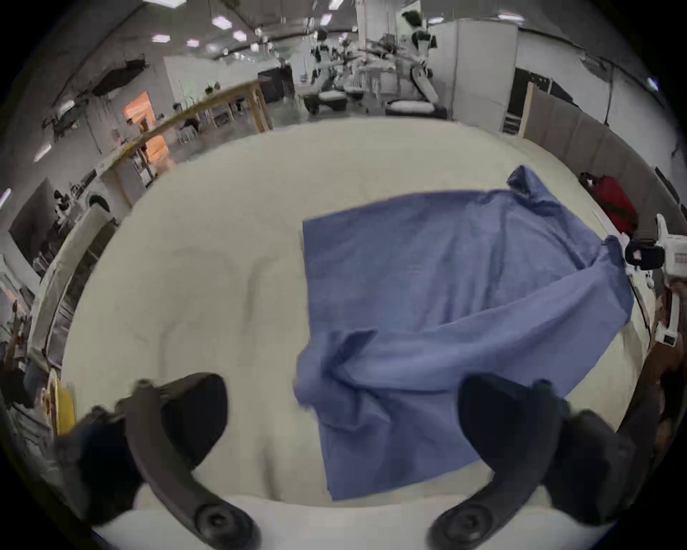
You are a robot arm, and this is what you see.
pixel (327, 125) range from camera (centimeters) = 64.9
pixel (337, 224) vs pixel (354, 167) nearer = pixel (337, 224)
pixel (368, 247) range from camera (centimeters) = 24.3
